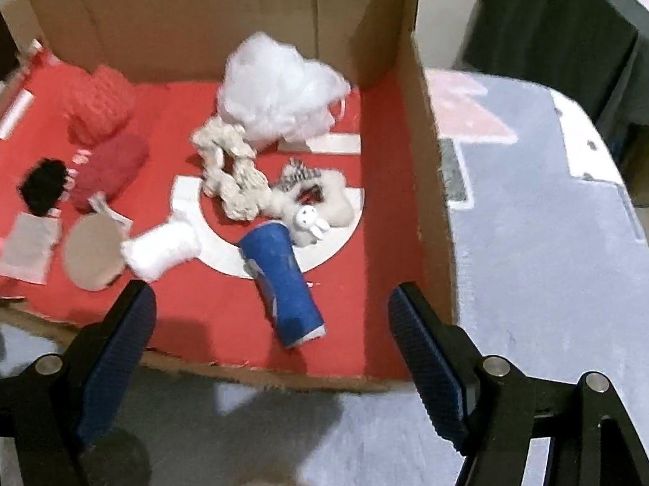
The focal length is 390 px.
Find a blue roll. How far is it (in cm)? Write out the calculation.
Position in the image: (271, 262)
Opposite edges: (260, 292), (302, 276)
Span in the image = √((302 − 260)² + (292 − 276)²) = 45 px
True span ≈ 2.6 cm
Depth = focal length × true span / span in the image = 390 × 2.6 / 45 = 22.5 cm
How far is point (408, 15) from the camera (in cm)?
25.5
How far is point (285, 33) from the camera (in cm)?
30.6
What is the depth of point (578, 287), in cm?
19.9
